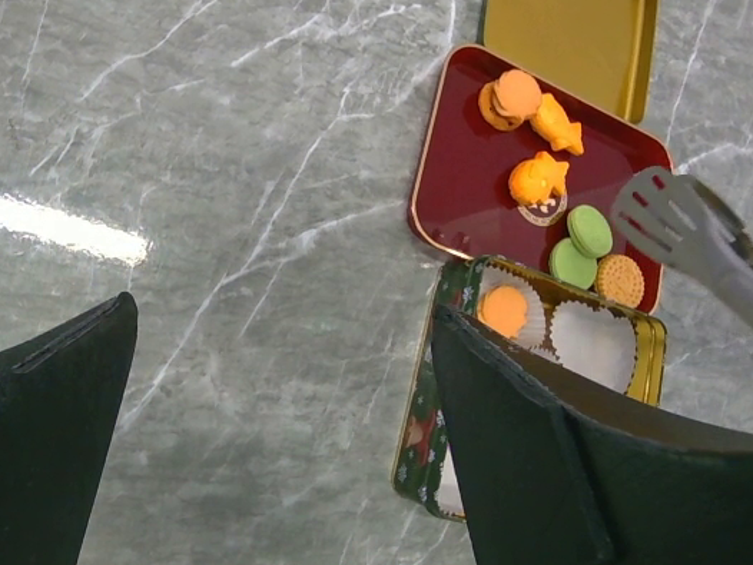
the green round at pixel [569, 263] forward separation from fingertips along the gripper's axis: 19.4 centimetres.
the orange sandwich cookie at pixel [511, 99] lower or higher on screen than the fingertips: Higher.
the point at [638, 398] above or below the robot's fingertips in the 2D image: Below.
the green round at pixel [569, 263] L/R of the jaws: Right.
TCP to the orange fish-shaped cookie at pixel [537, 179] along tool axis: 23.8 centimetres.
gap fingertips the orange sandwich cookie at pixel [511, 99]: 35.0 centimetres.
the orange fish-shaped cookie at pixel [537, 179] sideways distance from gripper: 18.4 centimetres right.
